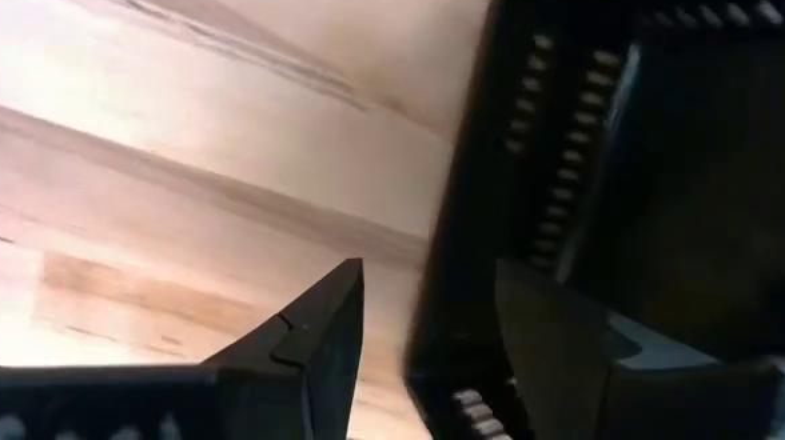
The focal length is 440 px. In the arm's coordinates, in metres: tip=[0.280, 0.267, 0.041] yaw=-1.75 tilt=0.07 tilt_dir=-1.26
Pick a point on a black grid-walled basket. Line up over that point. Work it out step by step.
Black grid-walled basket: at (653, 160)
Where the gripper would land: (417, 210)
Gap right in the picture ~ 0.082 m
Gap up in the picture ~ 0.019 m
Picture right, in the arm's axes = (cos(yaw), sin(yaw)) = (cos(-1.75), sin(-1.75)) = (-0.178, -0.984)
Picture up, in the arm's axes = (-sin(yaw), cos(yaw)) = (0.984, -0.178)
Move = gap right * picture right + gap up * picture up = 0.082 * (-0.178, -0.984) + 0.019 * (0.984, -0.178) = (0.004, -0.084) m
Goal = tip + move = (0.280, 0.267) + (0.004, -0.084) = (0.284, 0.183) m
Length of the move = sqrt(0.004**2 + (-0.084)**2) = 0.084 m
Lined up before the move (within 0.02 m)? 0.084 >= 0.02, so no
